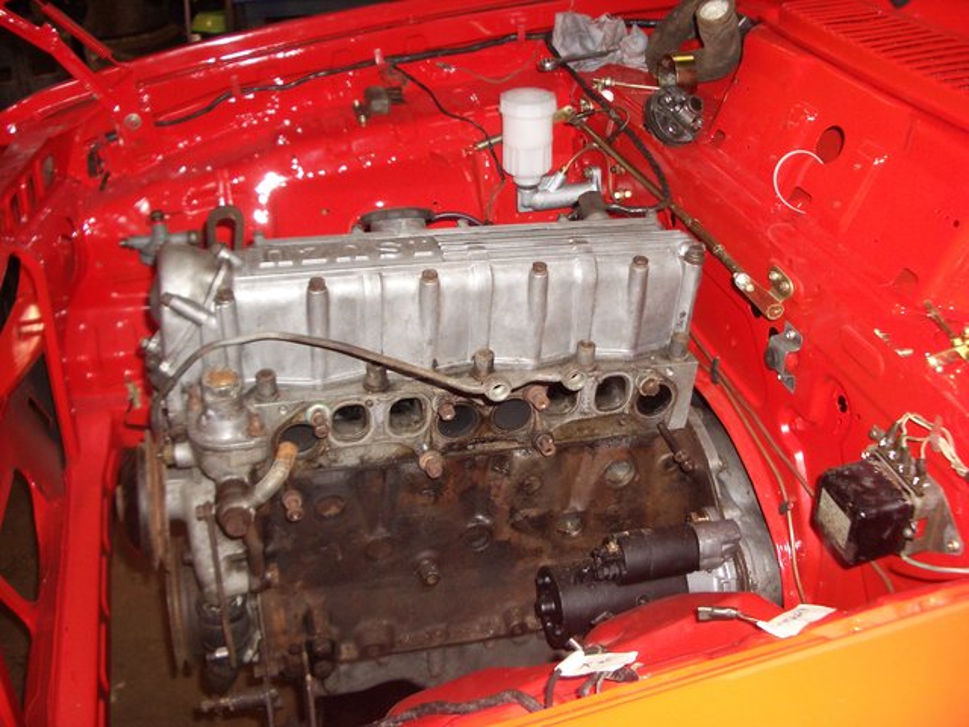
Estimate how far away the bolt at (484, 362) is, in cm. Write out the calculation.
Endpoints: (482, 348), (482, 381)
True size ≈ 2.8 cm
Apparent size = 381 - 348 = 33 px
Focal length ≈ 980 px
Depth = focal length × true size / apparent size = 980 × 2.8 / 33 = 83.2 cm
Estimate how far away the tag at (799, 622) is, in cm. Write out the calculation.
Endpoints: (765, 633), (831, 607)
True size ≈ 3.7 cm
Apparent size = √((831 - 765)² + (633 - 607)²) = 71 px
Depth = focal length × true size / apparent size = 980 × 3.7 / 71 = 51.1 cm
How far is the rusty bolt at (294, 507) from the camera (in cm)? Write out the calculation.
Endpoints: (289, 488), (296, 521)
True size ≈ 2.9 cm
Apparent size = √((296 - 289)² + (521 - 488)²) = 34 px
Depth = focal length × true size / apparent size = 980 × 2.9 / 34 = 83.6 cm
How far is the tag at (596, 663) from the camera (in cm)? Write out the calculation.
Endpoints: (556, 666), (638, 655)
True size ≈ 4.3 cm
Apparent size = √((638 - 556)² + (666 - 655)²) = 83 px
Depth = focal length × true size / apparent size = 980 × 4.3 / 83 = 50.8 cm
